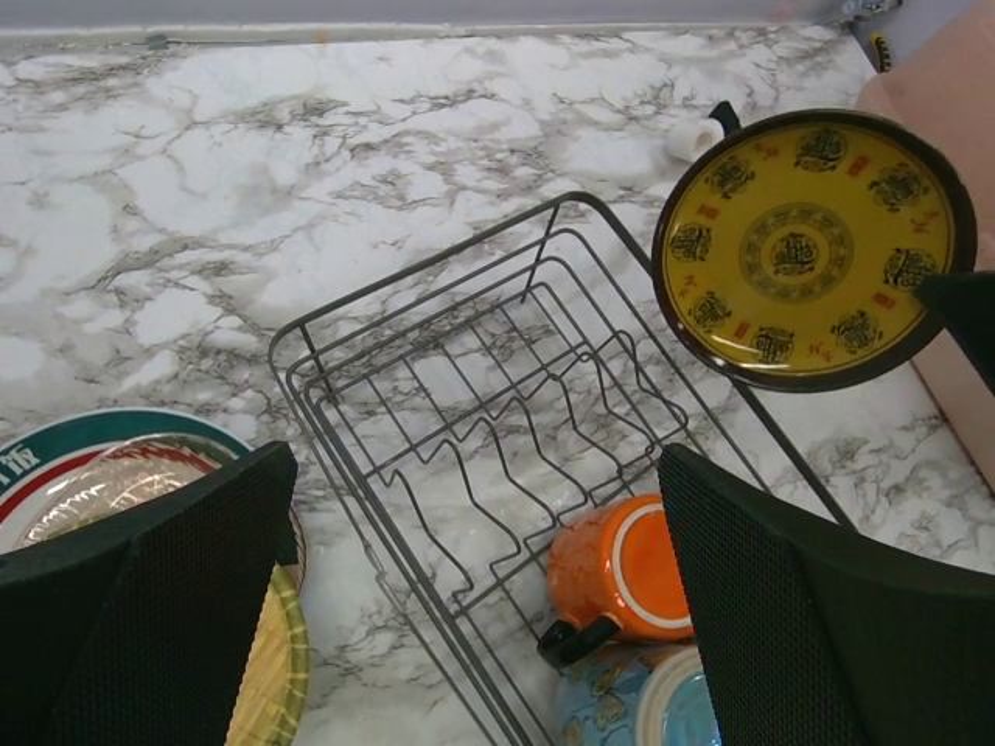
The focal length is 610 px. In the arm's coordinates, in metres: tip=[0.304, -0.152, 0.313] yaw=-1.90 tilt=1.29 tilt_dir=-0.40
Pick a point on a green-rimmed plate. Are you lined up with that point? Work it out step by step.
Green-rimmed plate: pixel (62, 443)
Going straight down, the gripper lands at: (399, 563)
Gap right in the picture ~ -0.200 m
Gap up in the picture ~ 0.066 m
Picture right, in the arm's axes = (cos(yaw), sin(yaw)) = (cos(-1.90), sin(-1.90)) = (-0.323, -0.946)
Picture up, in the arm's axes = (-sin(yaw), cos(yaw)) = (0.946, -0.323)
Move = gap right * picture right + gap up * picture up = -0.200 * (-0.323, -0.946) + 0.066 * (0.946, -0.323) = (0.127, 0.168) m
Target = tip + move = (0.304, -0.152) + (0.127, 0.168) = (0.431, 0.016) m
Length of the move = sqrt(0.127**2 + 0.168**2) = 0.211 m
Lined up (within 0.02 m)? 0.211 >= 0.02, so no
